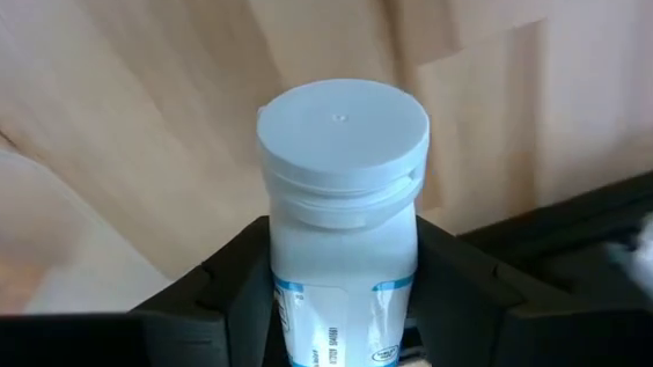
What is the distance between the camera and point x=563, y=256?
around 15.8 cm

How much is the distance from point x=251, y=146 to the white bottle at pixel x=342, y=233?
around 7.2 cm

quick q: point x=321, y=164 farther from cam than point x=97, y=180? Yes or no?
no

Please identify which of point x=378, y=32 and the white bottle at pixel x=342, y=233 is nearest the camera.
the white bottle at pixel x=342, y=233

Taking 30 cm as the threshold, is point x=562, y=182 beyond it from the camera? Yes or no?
no

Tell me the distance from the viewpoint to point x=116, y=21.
around 10.7 cm

